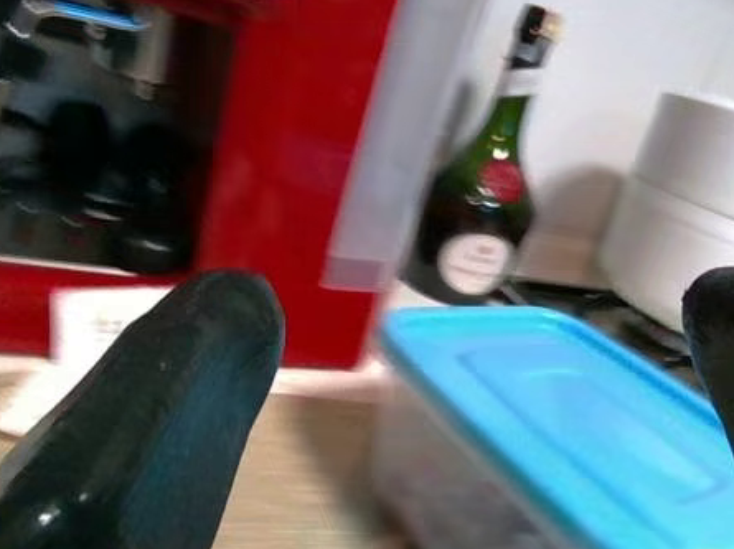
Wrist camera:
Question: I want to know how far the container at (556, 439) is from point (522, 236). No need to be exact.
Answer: 0.31m

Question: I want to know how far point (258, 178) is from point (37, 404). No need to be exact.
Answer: 0.13m

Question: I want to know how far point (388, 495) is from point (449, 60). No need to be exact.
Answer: 0.21m

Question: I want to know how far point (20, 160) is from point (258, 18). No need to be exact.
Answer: 0.23m

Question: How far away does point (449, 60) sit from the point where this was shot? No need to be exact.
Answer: 0.33m

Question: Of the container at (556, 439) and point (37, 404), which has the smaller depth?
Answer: the container at (556, 439)

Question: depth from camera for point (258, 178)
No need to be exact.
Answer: 0.33m

